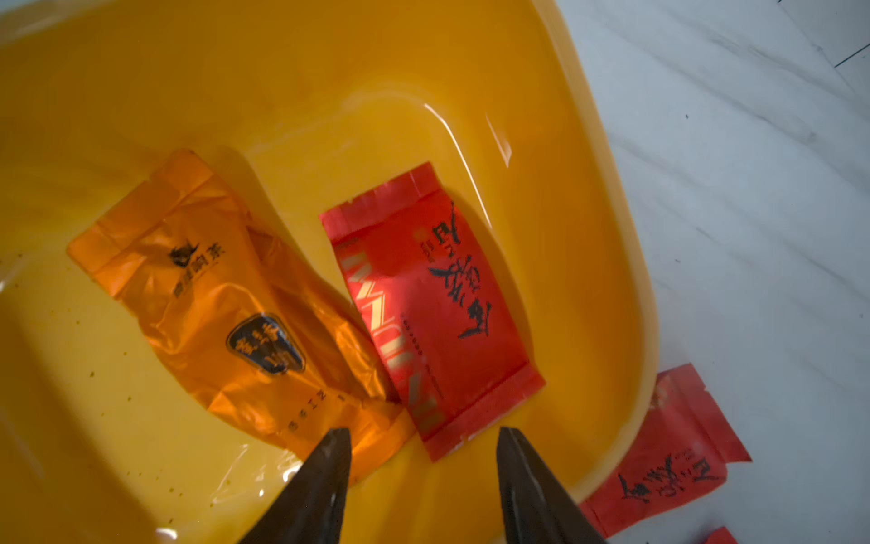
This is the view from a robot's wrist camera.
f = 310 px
Query: Is the red sachet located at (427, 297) narrow enough for the jaws at an opening of 2.1 centimeters?
1. Yes
2. No
Result: 2. No
Query: Relative to the chip bag located at (255, 337), which way is the red sachet in the photo: right or left?
1. left
2. right
Result: 2. right
